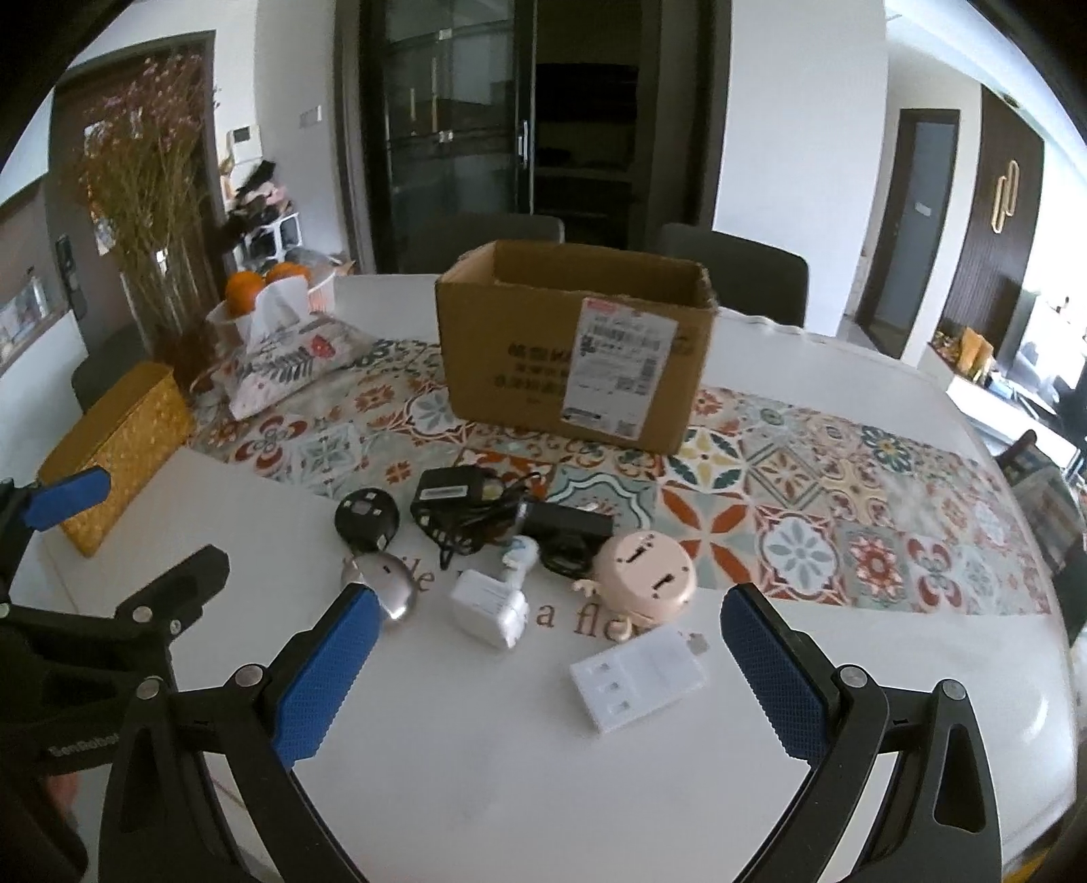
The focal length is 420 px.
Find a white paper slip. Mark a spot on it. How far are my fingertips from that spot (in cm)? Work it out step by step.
Where the fingertips would meet: pixel (552, 583), depth ≈ 12.9 cm
White paper slip: pixel (620, 344), depth ≈ 31.9 cm
Forward = object depth − fingertip depth = 31.9 − 12.9 = 19.0 cm
Right of the fingertips ≈ 5.5 cm
Down from the fingertips ≈ -13.4 cm
Distance = √(forward² + right² + down²) = √(19.0² + 5.5² + (-13.4)²) = 23.9 cm
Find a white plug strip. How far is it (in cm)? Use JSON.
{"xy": [643, 676], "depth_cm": 22.9}
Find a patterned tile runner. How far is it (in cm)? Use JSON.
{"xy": [806, 504], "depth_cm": 35.2}
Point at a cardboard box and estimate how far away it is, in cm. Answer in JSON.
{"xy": [564, 338], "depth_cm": 32.8}
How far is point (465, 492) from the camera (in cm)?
31.3
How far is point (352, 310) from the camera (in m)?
0.665
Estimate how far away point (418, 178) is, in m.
1.454
